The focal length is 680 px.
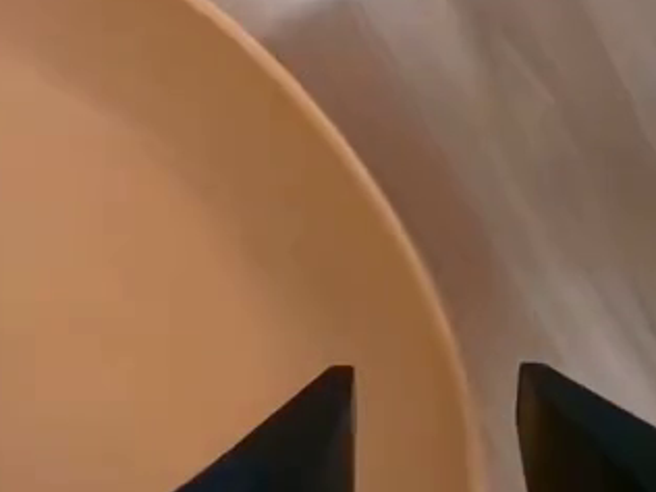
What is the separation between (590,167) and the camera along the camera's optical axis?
133 millimetres

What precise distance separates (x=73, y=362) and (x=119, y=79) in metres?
0.065

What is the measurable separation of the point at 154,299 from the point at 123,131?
1.43 inches

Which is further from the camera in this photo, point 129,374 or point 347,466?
point 129,374

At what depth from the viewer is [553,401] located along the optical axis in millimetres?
88

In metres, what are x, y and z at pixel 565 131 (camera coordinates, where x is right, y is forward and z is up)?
(0.048, 0.133, 0.023)

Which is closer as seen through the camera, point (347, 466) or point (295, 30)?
point (347, 466)

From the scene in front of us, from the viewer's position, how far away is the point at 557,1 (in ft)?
0.417

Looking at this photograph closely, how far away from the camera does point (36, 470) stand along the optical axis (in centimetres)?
16.8

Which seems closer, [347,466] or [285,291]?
[347,466]

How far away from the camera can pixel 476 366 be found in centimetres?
15.2

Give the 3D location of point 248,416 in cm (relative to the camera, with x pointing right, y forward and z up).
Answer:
(-1.8, 15.1, -3.8)

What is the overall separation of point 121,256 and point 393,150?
6.3 cm

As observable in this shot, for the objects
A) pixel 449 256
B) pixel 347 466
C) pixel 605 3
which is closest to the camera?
pixel 347 466

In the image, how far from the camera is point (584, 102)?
0.131 m

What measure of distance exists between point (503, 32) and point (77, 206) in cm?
9.6

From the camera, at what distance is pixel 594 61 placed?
128 millimetres

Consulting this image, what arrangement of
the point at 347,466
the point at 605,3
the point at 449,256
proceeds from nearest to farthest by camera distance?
1. the point at 347,466
2. the point at 605,3
3. the point at 449,256

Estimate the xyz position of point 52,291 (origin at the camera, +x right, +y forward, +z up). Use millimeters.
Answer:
(-62, 156, -10)

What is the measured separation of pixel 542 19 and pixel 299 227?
6.2 cm

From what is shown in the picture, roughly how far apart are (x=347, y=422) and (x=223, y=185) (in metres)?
0.070

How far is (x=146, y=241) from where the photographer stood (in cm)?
14.9

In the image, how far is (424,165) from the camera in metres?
0.142
